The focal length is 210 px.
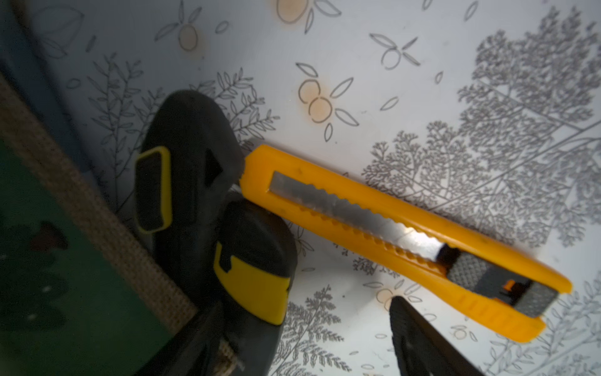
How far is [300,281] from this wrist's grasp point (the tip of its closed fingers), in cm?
1.4

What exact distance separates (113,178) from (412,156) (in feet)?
0.46

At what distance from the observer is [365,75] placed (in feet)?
0.27

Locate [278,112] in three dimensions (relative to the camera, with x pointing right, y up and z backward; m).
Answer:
(-0.011, 0.029, -0.089)

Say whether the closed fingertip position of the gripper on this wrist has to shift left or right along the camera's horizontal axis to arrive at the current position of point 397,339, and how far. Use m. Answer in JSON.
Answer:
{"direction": "right", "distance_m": 0.039}

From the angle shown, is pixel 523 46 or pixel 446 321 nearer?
pixel 523 46

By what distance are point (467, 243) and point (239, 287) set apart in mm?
93

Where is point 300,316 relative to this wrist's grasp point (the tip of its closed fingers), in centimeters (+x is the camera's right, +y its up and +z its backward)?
(-0.2, -1.5, -1.9)

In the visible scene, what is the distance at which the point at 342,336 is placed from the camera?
0.12 meters

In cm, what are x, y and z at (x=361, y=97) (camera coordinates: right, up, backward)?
(2.3, 3.3, -8.5)

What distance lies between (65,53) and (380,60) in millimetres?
131

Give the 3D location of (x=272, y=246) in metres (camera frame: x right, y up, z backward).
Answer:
(-0.012, -0.022, -0.084)

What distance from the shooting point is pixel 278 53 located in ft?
0.27

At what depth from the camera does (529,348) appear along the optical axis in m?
0.11

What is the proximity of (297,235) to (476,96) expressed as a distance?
9.1 centimetres

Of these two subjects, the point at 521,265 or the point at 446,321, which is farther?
the point at 446,321

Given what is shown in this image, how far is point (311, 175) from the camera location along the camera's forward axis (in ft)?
0.28

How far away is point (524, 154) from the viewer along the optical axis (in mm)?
85

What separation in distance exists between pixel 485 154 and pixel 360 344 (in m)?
0.11

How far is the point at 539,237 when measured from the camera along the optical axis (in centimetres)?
9.3

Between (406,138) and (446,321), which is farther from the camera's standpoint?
(446,321)

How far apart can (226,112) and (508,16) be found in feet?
0.36

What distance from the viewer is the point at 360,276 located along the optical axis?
0.345ft

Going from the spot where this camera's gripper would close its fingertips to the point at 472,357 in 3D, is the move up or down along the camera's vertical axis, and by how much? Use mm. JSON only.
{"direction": "down", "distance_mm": 35}

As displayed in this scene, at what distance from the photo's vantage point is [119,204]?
0.10 metres
